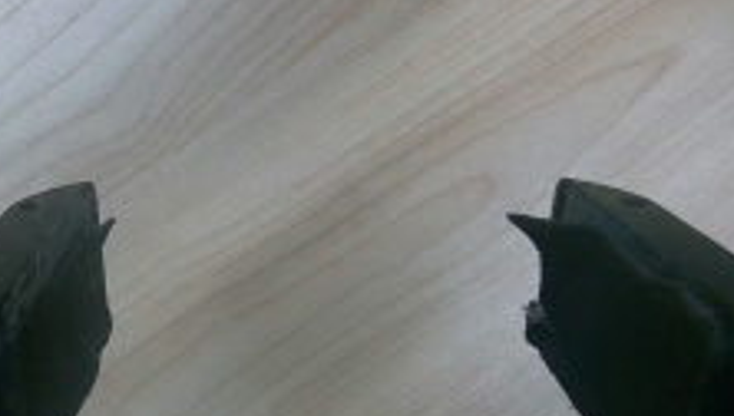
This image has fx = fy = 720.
Operator: Can you tell if the spot at (38, 212) is closer to the camera than the spot at (11, 348)?
Robot: no
